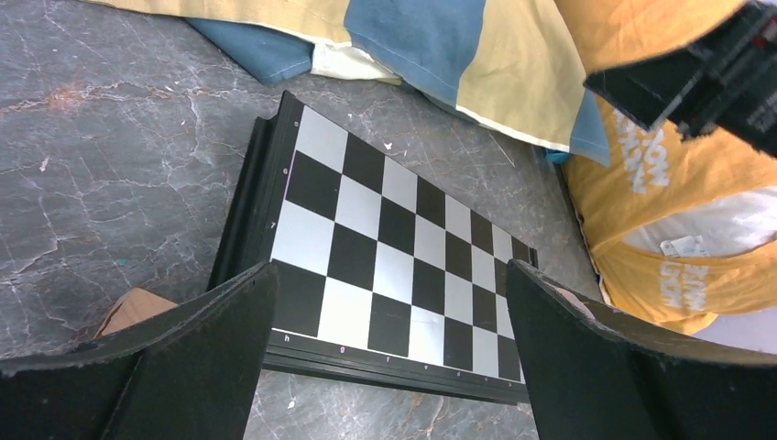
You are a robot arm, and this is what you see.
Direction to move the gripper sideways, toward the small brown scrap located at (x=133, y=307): left.
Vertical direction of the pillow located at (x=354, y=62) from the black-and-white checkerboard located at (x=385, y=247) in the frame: up
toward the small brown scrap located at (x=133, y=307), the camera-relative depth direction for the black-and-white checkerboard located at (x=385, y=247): closer
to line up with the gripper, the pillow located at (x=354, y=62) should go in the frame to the right.
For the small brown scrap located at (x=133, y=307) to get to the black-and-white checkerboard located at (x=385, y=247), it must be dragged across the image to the right.
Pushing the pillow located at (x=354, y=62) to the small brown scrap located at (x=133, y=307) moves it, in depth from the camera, closer
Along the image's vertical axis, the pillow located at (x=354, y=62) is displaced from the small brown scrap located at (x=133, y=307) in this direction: up.
